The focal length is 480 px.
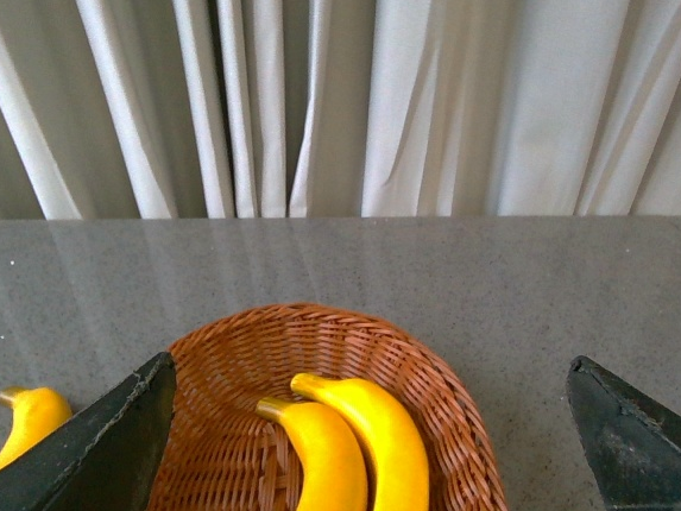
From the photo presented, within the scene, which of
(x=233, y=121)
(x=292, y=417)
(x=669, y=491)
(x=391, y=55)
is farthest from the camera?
(x=233, y=121)

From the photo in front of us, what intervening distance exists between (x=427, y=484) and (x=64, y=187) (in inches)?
22.74

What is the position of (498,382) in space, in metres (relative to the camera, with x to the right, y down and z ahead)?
(0.131, 0.105, 0.391)

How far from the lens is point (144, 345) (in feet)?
1.43

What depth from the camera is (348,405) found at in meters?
0.31

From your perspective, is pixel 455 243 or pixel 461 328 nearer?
pixel 461 328

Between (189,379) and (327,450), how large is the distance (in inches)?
4.63

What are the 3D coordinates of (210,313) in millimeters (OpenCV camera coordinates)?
(-130, 58, 471)

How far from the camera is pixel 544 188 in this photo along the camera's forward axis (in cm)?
59.9

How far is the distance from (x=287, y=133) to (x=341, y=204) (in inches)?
4.79

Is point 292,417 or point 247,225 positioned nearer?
point 292,417

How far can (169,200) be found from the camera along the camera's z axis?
634 millimetres

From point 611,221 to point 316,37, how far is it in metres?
0.44

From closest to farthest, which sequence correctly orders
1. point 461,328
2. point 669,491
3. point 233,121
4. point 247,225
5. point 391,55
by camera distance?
point 669,491
point 461,328
point 391,55
point 233,121
point 247,225

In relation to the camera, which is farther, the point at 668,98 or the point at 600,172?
the point at 600,172

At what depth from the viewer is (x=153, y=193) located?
0.62 meters

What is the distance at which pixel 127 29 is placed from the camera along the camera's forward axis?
1.698 ft

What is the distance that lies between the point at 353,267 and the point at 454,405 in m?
0.26

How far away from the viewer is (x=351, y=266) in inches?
21.13

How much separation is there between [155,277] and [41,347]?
0.13m

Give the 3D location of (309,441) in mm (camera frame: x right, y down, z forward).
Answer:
(-19, 115, 291)

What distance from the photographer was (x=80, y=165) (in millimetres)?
620

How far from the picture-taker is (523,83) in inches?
21.01
